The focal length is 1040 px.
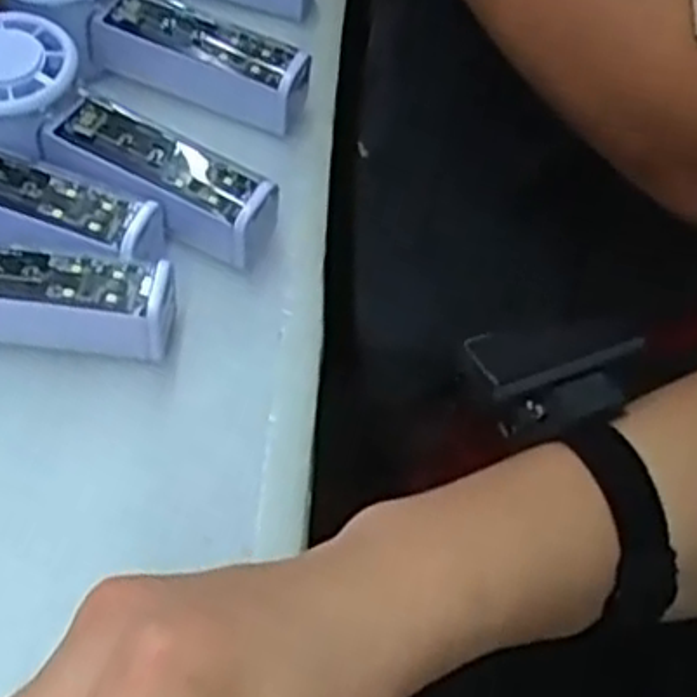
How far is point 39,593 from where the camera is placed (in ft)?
1.201

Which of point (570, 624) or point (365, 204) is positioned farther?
point (365, 204)

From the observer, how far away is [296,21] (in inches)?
20.85

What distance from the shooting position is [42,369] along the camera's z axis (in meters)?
0.407

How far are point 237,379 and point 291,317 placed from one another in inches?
1.48

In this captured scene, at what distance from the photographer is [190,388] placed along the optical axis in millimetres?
409

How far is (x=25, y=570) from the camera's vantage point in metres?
0.369

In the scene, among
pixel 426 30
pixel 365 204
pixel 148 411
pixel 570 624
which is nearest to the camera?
pixel 570 624

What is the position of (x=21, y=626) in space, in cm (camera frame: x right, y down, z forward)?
(-11.0, 9.3, 36.2)

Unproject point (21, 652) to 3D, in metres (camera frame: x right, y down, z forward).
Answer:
(-0.108, 0.100, 0.358)

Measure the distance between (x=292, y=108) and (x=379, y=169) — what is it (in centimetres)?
13.8

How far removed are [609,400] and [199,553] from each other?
15.5cm

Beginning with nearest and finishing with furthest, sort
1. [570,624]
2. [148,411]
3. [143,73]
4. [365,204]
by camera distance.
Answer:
[570,624], [148,411], [143,73], [365,204]

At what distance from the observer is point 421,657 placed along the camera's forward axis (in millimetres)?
308

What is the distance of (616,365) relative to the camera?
38.5 cm

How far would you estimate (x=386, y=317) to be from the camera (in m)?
0.613

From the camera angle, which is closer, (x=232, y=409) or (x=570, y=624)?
(x=570, y=624)

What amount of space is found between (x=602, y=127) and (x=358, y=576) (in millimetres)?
227

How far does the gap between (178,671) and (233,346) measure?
0.578ft

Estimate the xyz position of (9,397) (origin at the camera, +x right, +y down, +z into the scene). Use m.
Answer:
(-0.129, 0.018, 0.400)

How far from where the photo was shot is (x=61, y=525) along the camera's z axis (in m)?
0.375

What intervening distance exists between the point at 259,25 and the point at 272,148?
0.089 meters
